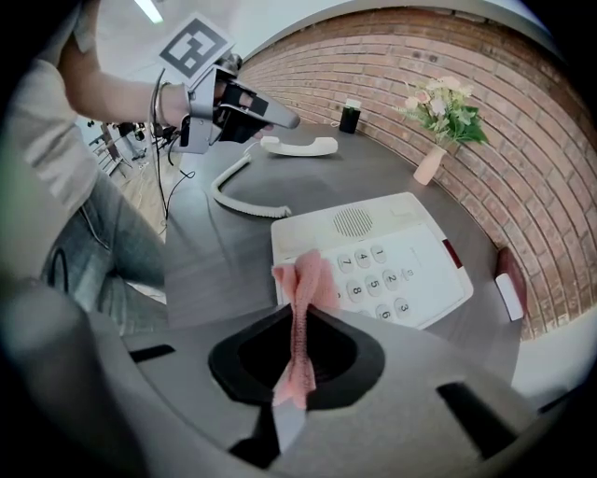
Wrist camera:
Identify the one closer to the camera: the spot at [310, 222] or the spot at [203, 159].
the spot at [310, 222]
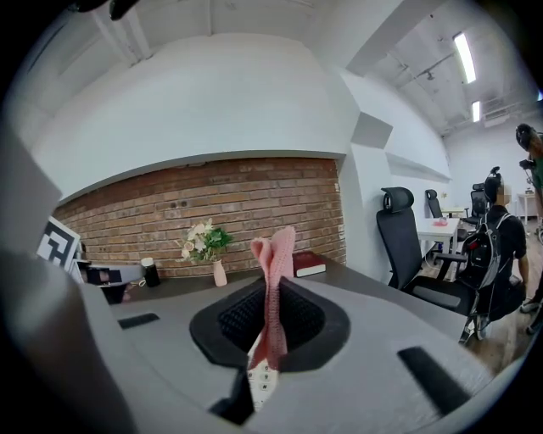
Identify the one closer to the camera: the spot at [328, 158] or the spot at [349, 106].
the spot at [349, 106]
